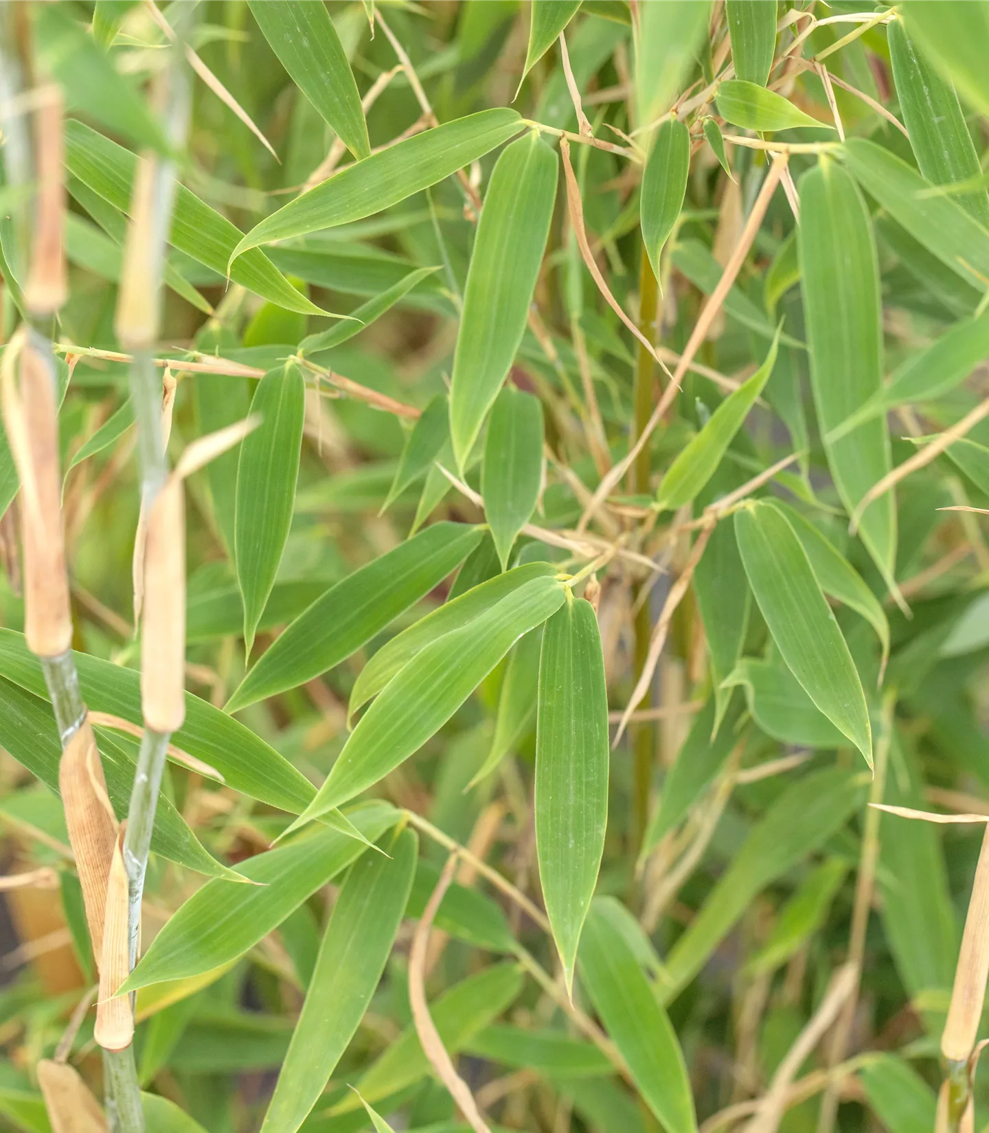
[request] Do you think the dried leaf sheath at (x=165, y=612) or the green bamboo leaf at (x=846, y=343) is bigger in real life?
[reply] The green bamboo leaf
[request] Which one is more distant from the lens: the dried leaf sheath at (x=165, y=612) or the green bamboo leaf at (x=846, y=343)?
[reply] The green bamboo leaf
[request] How wide is the dried leaf sheath at (x=165, y=612), so I know how far to open the claw?
[reply] Approximately 0.9 centimetres
[request] Does the green bamboo leaf at (x=846, y=343) measure less than 3 centimetres from side to side? True or false?
[reply] True
